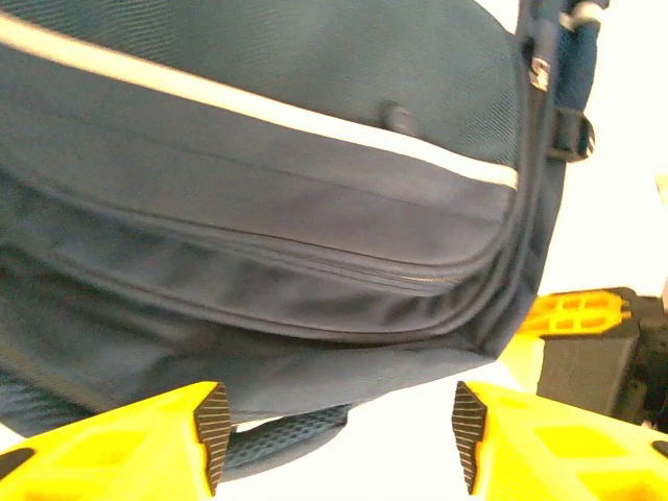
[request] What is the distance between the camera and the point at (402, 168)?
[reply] 18.5cm
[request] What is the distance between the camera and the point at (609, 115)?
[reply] 44.2cm
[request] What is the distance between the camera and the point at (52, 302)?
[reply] 14.2cm
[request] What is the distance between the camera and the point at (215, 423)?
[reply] 8.7cm
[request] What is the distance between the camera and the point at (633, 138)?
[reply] 46.4cm
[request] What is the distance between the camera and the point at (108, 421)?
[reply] 7.3cm
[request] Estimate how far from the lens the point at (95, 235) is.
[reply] 14.2cm
